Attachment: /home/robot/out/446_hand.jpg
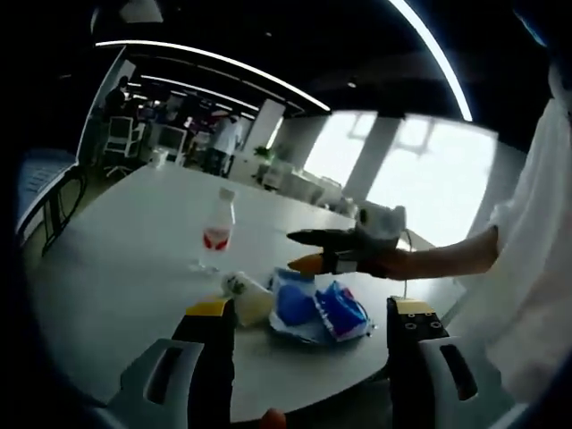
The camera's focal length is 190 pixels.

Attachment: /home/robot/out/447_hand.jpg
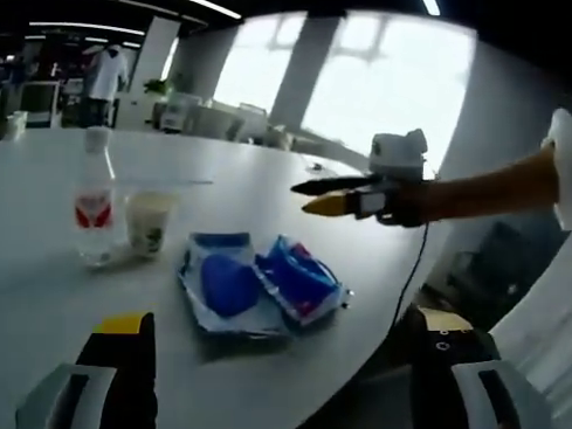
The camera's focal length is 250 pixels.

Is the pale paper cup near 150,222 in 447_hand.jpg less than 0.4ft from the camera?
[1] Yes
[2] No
2
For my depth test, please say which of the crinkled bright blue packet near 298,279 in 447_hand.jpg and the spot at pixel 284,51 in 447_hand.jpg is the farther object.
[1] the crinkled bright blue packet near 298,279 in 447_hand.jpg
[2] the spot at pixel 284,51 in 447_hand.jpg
2
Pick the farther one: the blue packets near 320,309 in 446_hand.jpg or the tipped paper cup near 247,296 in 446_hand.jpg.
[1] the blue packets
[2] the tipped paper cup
1
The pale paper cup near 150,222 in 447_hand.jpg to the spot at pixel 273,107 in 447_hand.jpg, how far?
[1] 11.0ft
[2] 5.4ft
1
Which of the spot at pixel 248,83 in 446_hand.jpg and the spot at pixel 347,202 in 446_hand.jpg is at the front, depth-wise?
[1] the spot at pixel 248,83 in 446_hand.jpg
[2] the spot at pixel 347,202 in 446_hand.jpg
2
